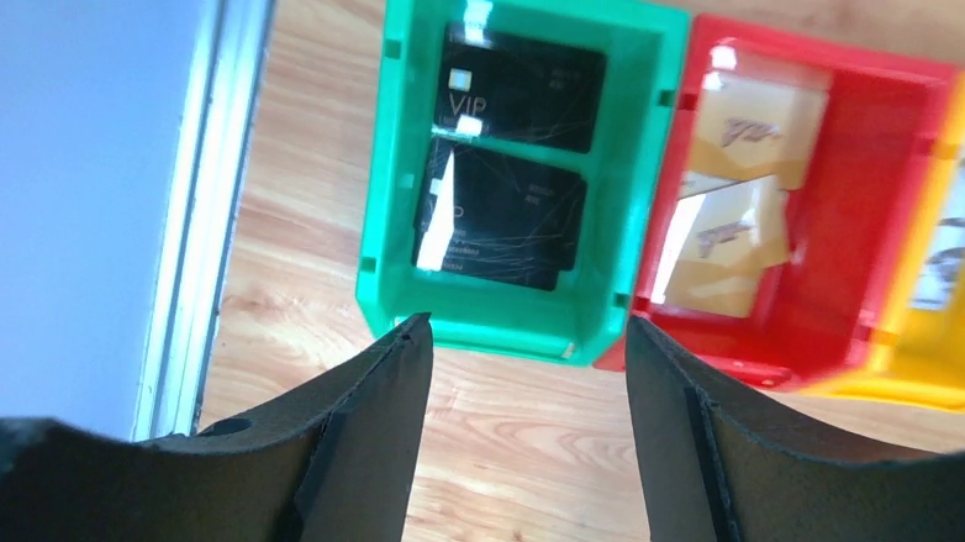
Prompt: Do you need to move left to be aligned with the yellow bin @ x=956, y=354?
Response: No.

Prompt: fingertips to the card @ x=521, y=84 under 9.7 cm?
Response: No.

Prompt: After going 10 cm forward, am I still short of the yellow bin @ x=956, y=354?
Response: No.

